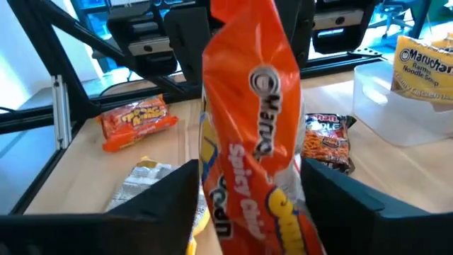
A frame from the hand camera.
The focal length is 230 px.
Q1. How far must the arm move sideways so the gripper is aligned with the orange Maruchan packet at <142, 117>, in inches?
A1. 6.9 in to the left

Q2. How far must the arm move sideways so the gripper is aligned with the white bin at <403, 119>, in inches?
A2. 9.2 in to the right

Q3. In the direction the gripper is pointing, how far off is the white bin at <403, 119>, in inches?
A3. roughly 8.3 in

